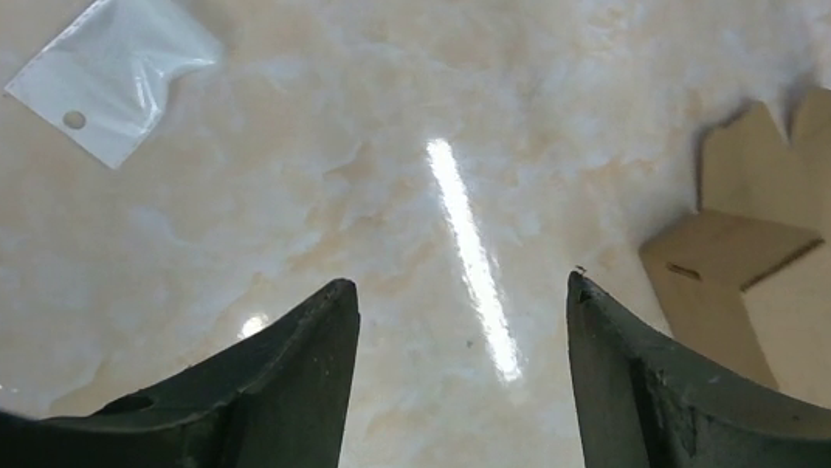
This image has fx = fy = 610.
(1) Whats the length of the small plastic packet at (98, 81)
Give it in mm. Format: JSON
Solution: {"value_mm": 71}
